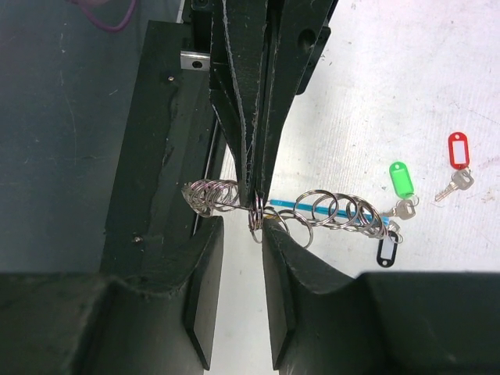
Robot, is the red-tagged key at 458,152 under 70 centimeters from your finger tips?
Yes.

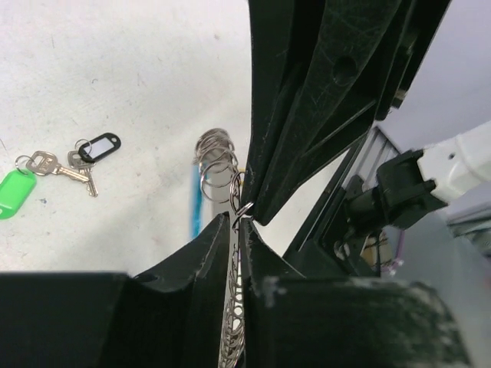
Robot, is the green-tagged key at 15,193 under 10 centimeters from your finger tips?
No.

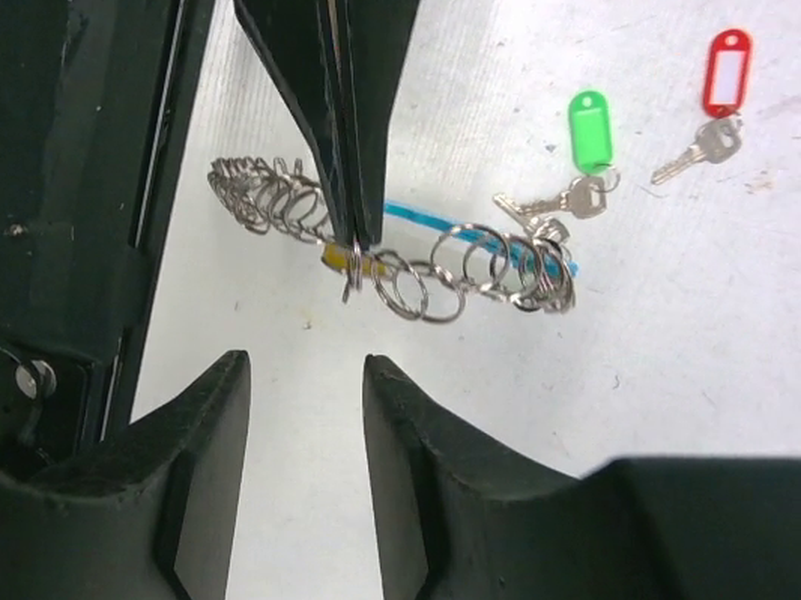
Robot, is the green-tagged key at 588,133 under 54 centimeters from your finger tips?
Yes.

